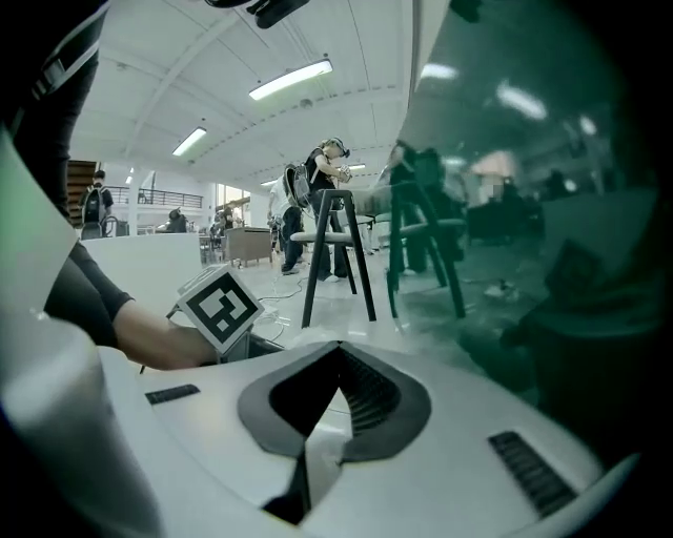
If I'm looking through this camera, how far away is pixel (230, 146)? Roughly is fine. 282cm
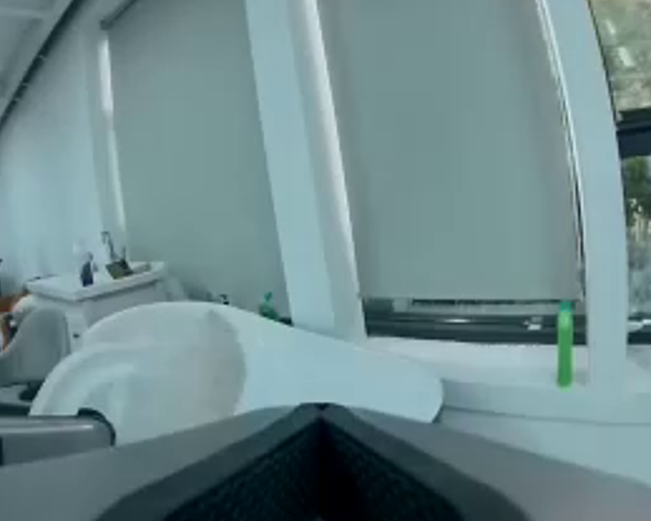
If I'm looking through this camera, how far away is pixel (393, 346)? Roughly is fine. 141cm
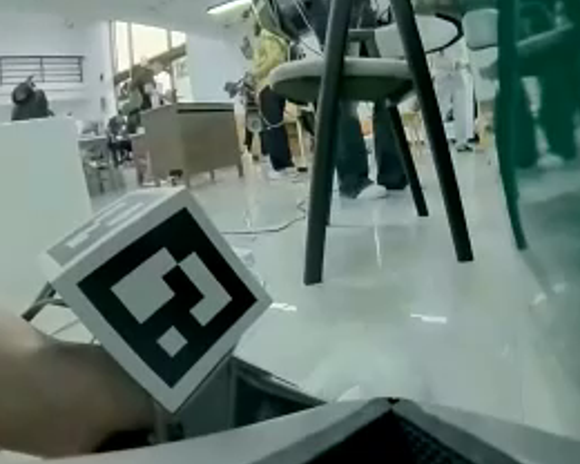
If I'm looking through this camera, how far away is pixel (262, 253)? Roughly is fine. 97cm
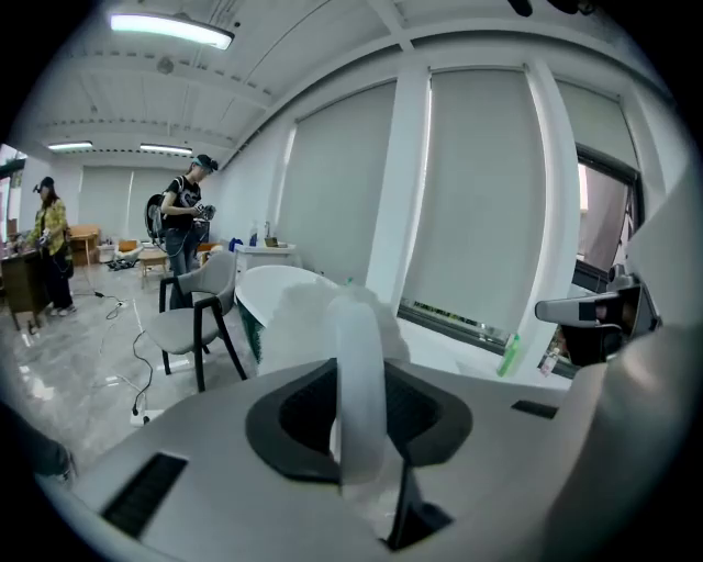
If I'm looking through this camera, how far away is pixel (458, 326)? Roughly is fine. 101cm
